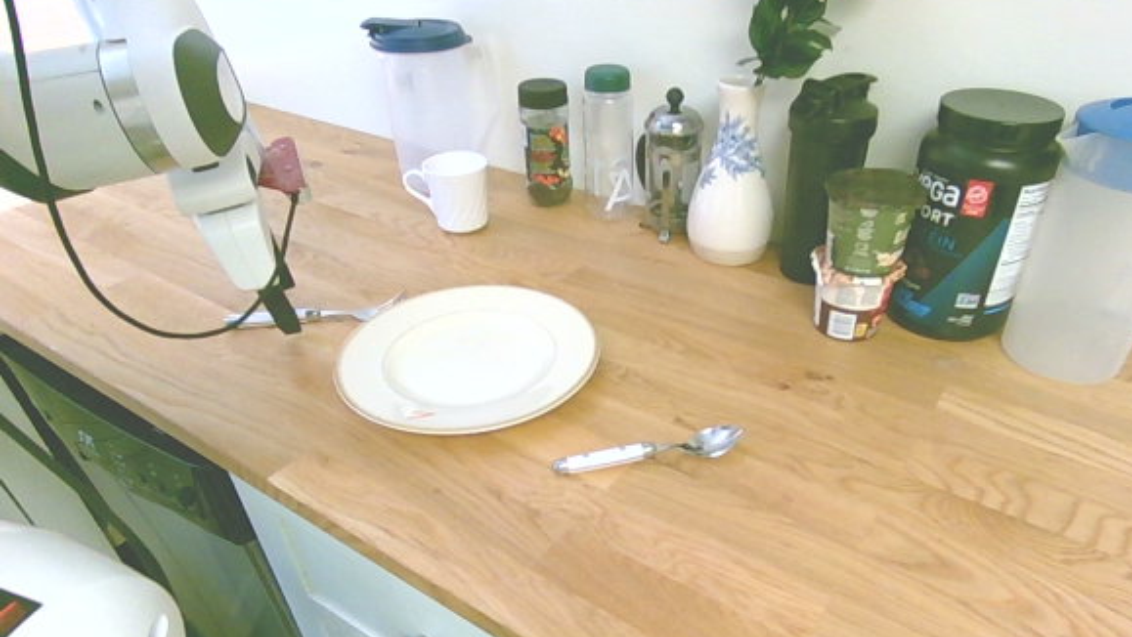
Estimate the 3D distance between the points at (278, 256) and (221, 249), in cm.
17.3
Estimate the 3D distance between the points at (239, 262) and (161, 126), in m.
0.15
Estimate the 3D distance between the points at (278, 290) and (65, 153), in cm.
22.8
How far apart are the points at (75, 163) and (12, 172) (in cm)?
3.9
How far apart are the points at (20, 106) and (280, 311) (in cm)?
28.3
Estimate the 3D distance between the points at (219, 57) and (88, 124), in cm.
10.6
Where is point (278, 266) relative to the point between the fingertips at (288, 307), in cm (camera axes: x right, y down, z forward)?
-1.4, -4.6, 0.7
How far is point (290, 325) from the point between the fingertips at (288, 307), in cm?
5.0
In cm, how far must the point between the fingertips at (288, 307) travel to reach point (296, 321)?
5.3
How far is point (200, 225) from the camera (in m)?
0.66
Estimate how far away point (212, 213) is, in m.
0.66
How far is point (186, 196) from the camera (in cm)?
64.2
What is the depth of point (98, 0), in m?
0.56
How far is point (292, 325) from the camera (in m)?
0.80
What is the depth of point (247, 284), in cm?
69.6
